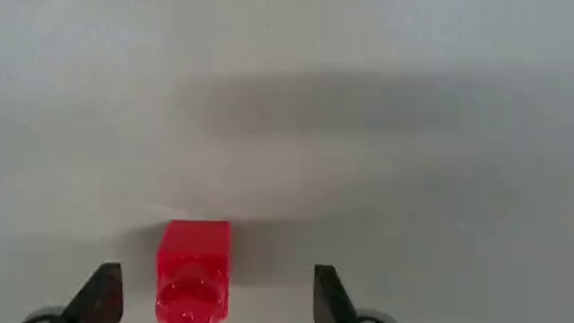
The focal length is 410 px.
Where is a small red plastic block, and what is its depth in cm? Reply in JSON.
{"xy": [193, 252], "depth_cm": 16.8}
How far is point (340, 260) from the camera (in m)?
0.207
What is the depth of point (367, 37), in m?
0.186
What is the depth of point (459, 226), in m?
0.207
